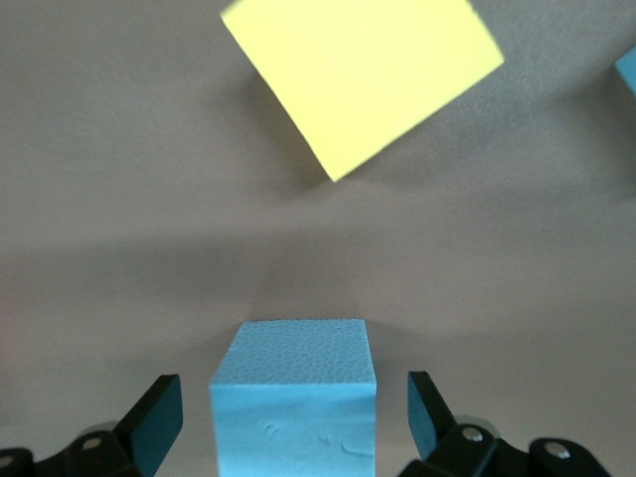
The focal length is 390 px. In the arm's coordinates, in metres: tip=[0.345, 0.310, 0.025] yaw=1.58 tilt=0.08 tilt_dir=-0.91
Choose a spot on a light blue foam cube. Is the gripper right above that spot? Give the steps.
Light blue foam cube: at (292, 388)
Spot straight below the gripper: (295, 380)
Offset right in the picture ≈ 0.002 m
Offset up in the picture ≈ 0.013 m (measured in the arm's xy plane; from this camera angle, the point appears below the landing spot)
Picture right, in the arm's axes = (cos(yaw), sin(yaw)) = (cos(1.58), sin(1.58)) = (-0.009, 1.000)
Picture up, in the arm's axes = (-sin(yaw), cos(yaw)) = (-1.000, -0.009)
Move = offset right × picture right + offset up × picture up = 0.002 × (-0.009, 1.000) + 0.013 × (-1.000, -0.009) = (-0.013, 0.002) m
New position = tip + move = (0.345, 0.310) + (-0.013, 0.002) = (0.332, 0.312) m
Distance to move = √((-0.013)² + 0.002²) = 0.013 m
Lined up (within 0.02 m)? 0.013 < 0.02, so yes
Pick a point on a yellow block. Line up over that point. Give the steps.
Yellow block: at (359, 70)
Spot straight below the gripper: (295, 380)
Offset right in the picture ≈ 0.024 m
Offset up in the picture ≈ 0.117 m
Picture right, in the arm's axes = (cos(yaw), sin(yaw)) = (cos(1.58), sin(1.58)) = (-0.009, 1.000)
Picture up, in the arm's axes = (-sin(yaw), cos(yaw)) = (-1.000, -0.009)
Move = offset right × picture right + offset up × picture up = 0.024 × (-0.009, 1.000) + 0.117 × (-1.000, -0.009) = (-0.117, 0.023) m
New position = tip + move = (0.345, 0.310) + (-0.117, 0.023) = (0.228, 0.333) m
Distance to move = √((-0.117)² + 0.023²) = 0.119 m
Already lined up (within 0.02 m)? 0.119 ≥ 0.02, so no
